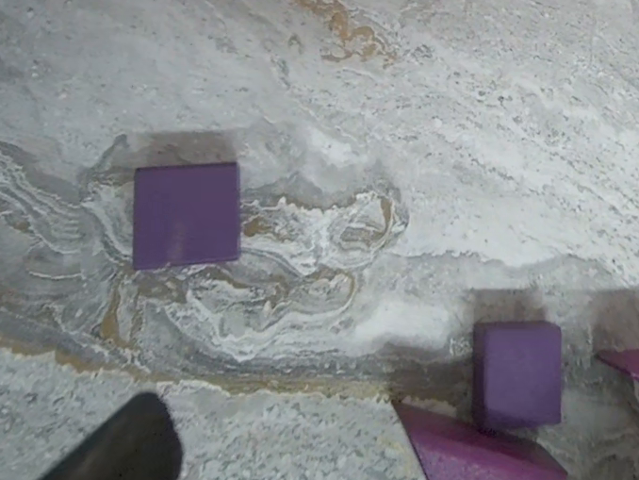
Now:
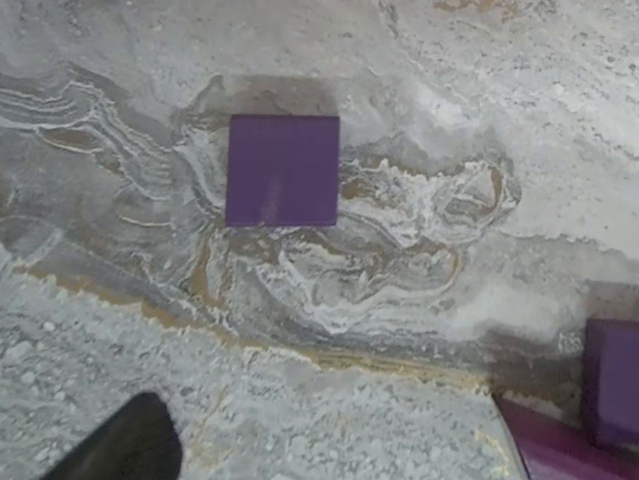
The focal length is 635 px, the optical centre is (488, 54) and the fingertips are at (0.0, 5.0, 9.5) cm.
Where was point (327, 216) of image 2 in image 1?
[230, 253]
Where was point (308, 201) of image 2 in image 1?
[211, 240]
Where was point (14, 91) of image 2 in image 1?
out of view
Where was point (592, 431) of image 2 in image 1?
[481, 422]
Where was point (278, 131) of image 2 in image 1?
[180, 180]
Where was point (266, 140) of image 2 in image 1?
[169, 189]
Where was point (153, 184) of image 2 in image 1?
[62, 239]
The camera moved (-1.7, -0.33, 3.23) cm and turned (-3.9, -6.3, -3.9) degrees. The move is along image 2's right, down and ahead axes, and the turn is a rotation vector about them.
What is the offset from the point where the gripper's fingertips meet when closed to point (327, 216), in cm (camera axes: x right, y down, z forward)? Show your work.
In image 1: (230, 253)
Lens distortion: small, but non-square pixels can throw off triangulation
Estimated depth ~ 17.9 cm
Right of the camera ~ -4.5 cm
Down from the camera ~ 4.3 cm
From the fingertips = (right, down, depth) - fingertips = (-4.5, 4.3, 17.9) - (0.0, 5.0, 9.5) = (-4.5, -0.7, 8.4) cm
Is that point where the fingertips would close? no
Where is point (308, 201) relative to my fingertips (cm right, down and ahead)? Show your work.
In image 1: (211, 240)
Lens distortion: small, but non-square pixels can throw off triangulation
Estimated depth ~ 17.8 cm
Right of the camera ~ -5.0 cm
Down from the camera ~ 3.8 cm
From the fingertips = (right, down, depth) - fingertips = (-5.0, 3.8, 17.8) - (0.0, 5.0, 9.5) = (-5.0, -1.2, 8.3) cm
Is that point where the fingertips would close? no
